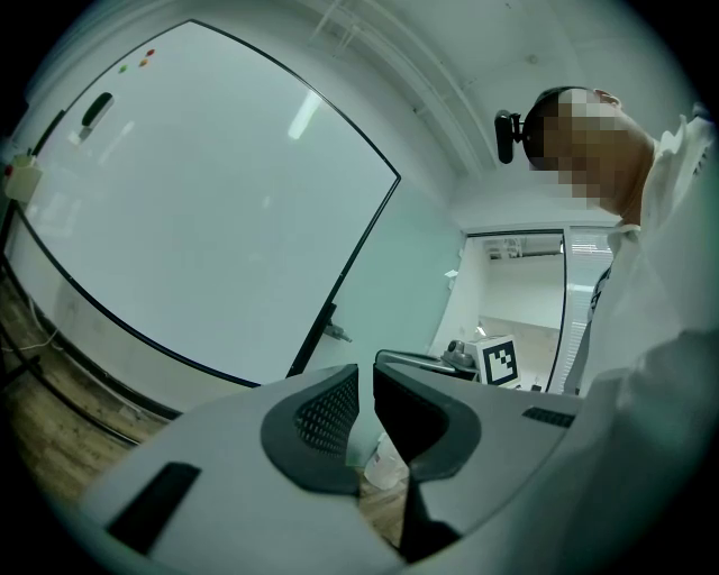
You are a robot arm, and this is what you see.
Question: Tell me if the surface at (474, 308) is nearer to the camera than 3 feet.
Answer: no

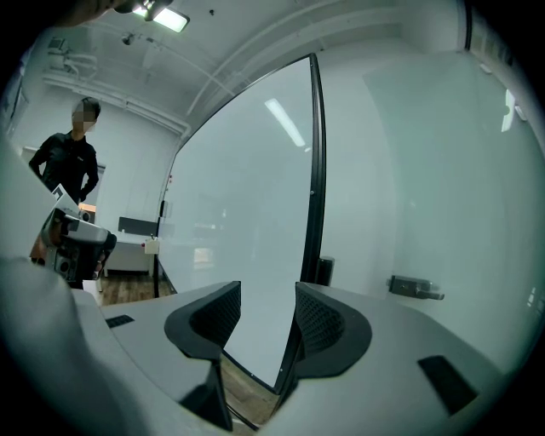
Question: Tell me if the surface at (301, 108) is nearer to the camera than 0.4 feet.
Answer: no

